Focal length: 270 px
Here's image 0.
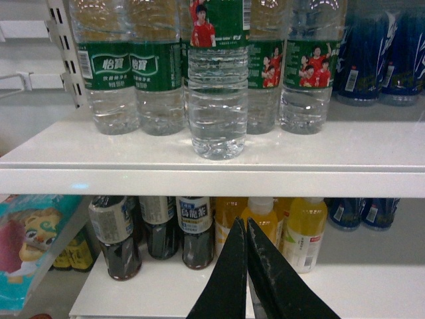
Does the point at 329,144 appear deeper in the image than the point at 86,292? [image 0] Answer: no
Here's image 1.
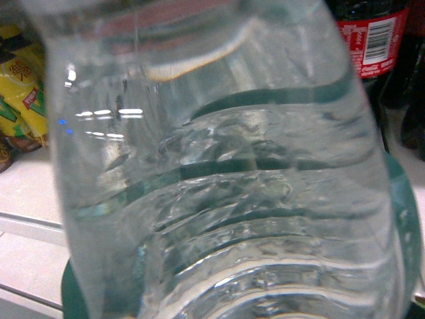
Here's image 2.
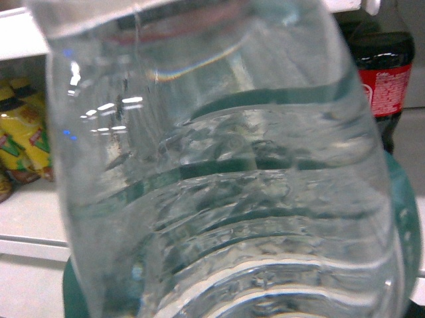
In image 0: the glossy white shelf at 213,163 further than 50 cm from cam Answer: no
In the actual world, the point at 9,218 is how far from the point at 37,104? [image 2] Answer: approx. 22.9 cm
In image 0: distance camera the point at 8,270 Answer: approx. 41.7 cm
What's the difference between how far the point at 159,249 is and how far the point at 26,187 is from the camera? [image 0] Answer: approx. 23.3 cm
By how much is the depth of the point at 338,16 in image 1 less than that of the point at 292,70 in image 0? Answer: 8.5 cm
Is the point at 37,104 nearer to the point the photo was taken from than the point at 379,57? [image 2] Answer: no
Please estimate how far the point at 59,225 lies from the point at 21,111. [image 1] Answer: approx. 22.8 cm
